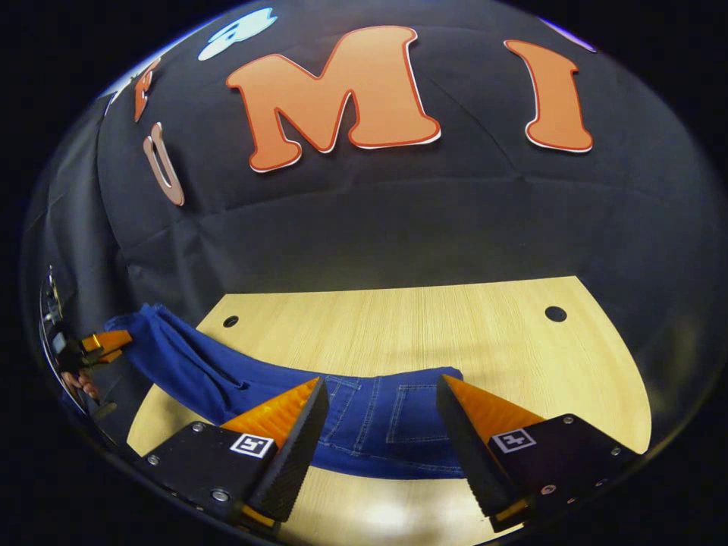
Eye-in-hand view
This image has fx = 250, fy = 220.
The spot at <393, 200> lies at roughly 17.5 inches from the camera.
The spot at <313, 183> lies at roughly 17.4 inches from the camera.
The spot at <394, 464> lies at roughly 8.7 inches from the camera.
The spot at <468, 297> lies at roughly 20.7 inches from the camera.
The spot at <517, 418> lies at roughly 3.0 inches from the camera.
